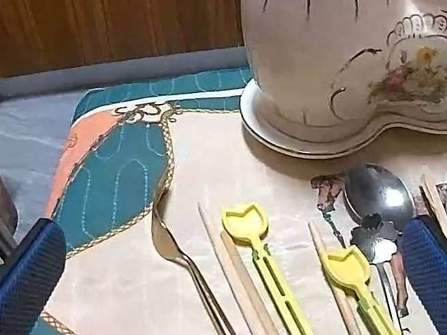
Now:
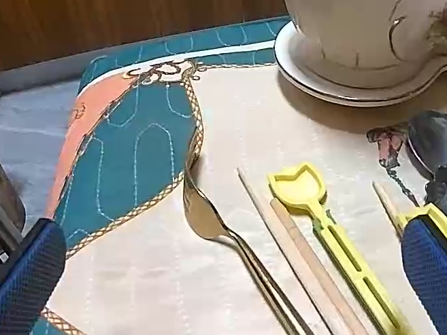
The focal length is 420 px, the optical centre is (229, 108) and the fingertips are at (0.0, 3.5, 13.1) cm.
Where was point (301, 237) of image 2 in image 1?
[241, 264]
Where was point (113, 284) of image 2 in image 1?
[92, 288]
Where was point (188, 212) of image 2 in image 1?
[154, 236]
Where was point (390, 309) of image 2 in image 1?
[304, 328]
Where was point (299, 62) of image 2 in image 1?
[258, 115]
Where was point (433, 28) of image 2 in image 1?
[374, 94]
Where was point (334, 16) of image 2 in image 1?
[285, 83]
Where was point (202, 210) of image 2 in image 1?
[163, 237]
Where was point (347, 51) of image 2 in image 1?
[296, 111]
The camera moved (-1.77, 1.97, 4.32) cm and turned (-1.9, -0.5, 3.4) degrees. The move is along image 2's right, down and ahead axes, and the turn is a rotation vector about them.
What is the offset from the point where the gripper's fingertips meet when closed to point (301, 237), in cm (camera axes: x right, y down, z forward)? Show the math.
In image 1: (241, 264)
Lens distortion: small
Corrected for the turn = (241, 264) rotated by (1.9, 0.5, -3.4) degrees = (253, 247)
Shift in x = 253 - 301 = -48 px
Pixels from centre = 253 - 229 = 24 px
Depth = (focal length * move right - pixels from centre * move ahead) / shift = (420 * (-1.77) - 24 * 4.32) / (-48) = (-743.4 - 103.68) / (-48) = -847.08 / (-48) = 17.6 cm
Right of the camera: about 3.1 cm
Down from the camera: about 5.6 cm
From the fingertips = (right, down, depth) - fingertips = (3.1, 5.6, 17.6) - (0.0, 3.5, 13.1) = (3.1, 2.1, 4.5) cm
Is that point where the fingertips would close? no
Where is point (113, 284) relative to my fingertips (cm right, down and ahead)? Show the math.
In image 1: (92, 288)
Lens distortion: too large to triangulate
Estimated depth: about 16.2 cm
Right of the camera: about -4.9 cm
Down from the camera: about 7.4 cm
From the fingertips = (right, down, depth) - fingertips = (-4.9, 7.4, 16.2) - (0.0, 3.5, 13.1) = (-4.9, 3.9, 3.1) cm
Is that point where the fingertips would close? no
